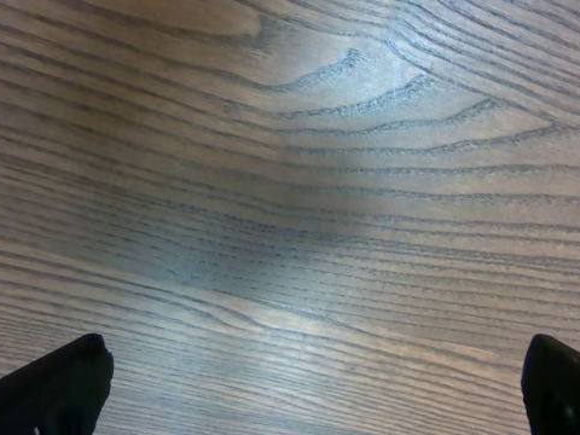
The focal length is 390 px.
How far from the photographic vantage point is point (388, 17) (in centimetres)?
14.7

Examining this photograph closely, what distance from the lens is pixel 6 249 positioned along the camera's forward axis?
0.175 meters

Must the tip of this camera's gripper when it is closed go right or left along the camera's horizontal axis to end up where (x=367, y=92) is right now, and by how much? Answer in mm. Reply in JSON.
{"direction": "right", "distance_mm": 30}

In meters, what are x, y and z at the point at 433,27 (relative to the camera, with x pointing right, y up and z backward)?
(0.055, 0.073, -0.149)

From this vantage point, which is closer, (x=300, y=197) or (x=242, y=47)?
(x=242, y=47)

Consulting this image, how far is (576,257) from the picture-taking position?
190mm

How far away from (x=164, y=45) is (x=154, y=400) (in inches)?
6.97

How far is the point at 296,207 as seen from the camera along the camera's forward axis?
17.4 centimetres

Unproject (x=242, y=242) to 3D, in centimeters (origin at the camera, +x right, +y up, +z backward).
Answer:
(-2.1, -1.1, -17.9)

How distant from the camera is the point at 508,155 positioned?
0.169 m

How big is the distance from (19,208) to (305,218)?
0.122 meters

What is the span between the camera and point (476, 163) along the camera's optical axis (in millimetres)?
170

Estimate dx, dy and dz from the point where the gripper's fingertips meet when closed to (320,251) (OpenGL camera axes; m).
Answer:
(0.013, 0.018, -0.087)

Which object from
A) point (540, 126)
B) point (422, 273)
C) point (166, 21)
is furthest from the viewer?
point (422, 273)

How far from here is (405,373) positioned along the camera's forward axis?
21.3cm

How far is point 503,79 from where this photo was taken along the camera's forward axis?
0.157 meters

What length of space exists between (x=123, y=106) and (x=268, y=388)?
0.514 ft

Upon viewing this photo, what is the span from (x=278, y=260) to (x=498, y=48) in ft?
0.418

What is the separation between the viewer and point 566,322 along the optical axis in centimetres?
20.5

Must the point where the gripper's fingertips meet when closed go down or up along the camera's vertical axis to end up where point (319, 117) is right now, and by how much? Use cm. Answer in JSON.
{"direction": "up", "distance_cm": 7.5}

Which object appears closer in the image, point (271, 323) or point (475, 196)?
point (475, 196)

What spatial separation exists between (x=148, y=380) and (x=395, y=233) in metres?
0.148

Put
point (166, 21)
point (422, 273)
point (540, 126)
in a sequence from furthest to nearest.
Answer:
point (422, 273), point (540, 126), point (166, 21)

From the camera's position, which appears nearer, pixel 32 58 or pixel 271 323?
pixel 32 58

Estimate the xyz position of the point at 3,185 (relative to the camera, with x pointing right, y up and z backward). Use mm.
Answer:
(-119, 13, -164)

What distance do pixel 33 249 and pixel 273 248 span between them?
107 millimetres

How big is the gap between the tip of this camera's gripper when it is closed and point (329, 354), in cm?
11.8
